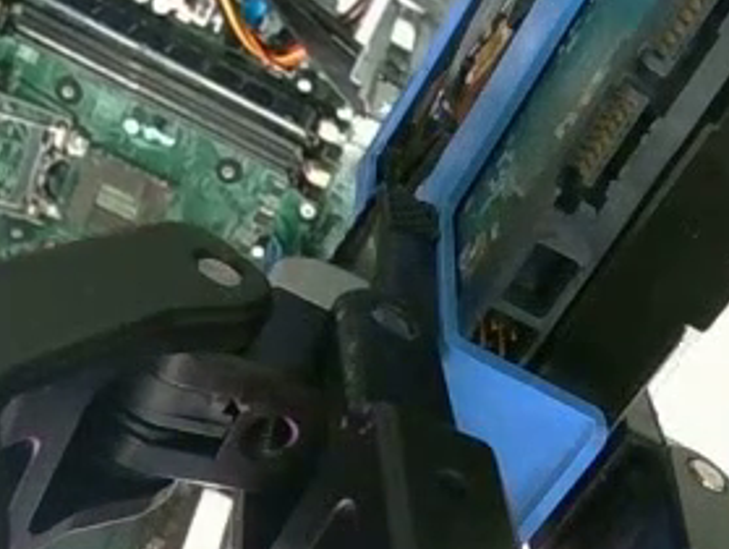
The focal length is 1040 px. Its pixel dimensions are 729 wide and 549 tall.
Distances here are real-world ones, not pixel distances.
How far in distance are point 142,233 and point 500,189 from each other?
5.0 cm

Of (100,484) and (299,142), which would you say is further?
(299,142)

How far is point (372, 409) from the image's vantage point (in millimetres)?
93

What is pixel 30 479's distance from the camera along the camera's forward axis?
3.75 inches

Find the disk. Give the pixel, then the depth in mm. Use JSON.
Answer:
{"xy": [678, 35], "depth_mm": 110}

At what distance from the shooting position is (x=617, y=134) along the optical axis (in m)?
0.12

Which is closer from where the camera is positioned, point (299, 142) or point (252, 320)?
point (252, 320)

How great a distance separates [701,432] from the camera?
1.721ft

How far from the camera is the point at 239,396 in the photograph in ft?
0.36

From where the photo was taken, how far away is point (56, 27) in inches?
17.35

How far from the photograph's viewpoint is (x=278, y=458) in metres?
0.11

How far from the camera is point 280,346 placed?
0.381 ft

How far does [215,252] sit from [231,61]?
335mm

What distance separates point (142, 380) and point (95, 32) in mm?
360

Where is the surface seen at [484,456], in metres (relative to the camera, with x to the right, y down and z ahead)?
(0.011, 0.016, 0.092)

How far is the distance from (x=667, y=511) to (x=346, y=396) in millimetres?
40

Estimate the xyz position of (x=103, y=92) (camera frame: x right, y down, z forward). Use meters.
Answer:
(-0.111, -0.077, 0.457)

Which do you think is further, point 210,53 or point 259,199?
point 259,199
